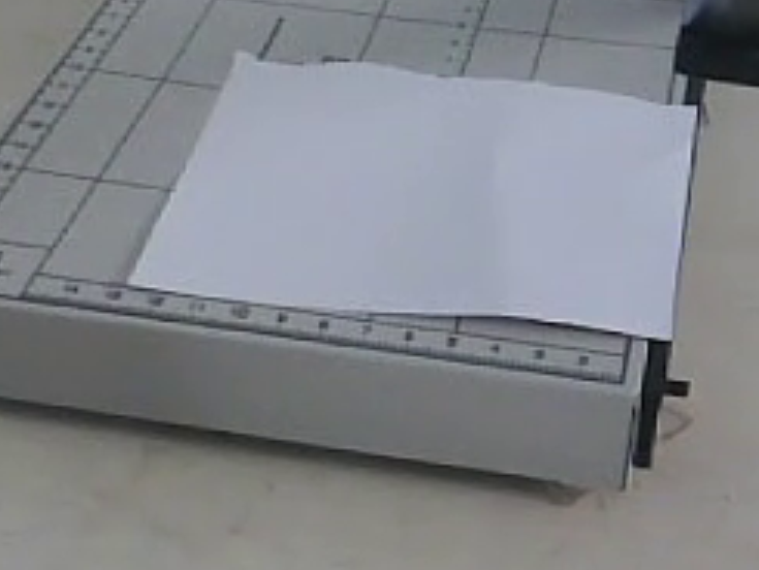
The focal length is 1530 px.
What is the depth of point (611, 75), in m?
0.441
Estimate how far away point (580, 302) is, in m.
0.359
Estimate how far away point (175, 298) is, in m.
0.358
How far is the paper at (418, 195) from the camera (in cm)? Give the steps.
Real size ≈ 12.9 cm
Edges: (183, 170), (682, 223)
Size in the image = √((682 - 183)² + (223 - 170)²) = 502 px
Distance = focal length · real size / size in the image = 1530 · 12.9 / 502 = 39.3 cm
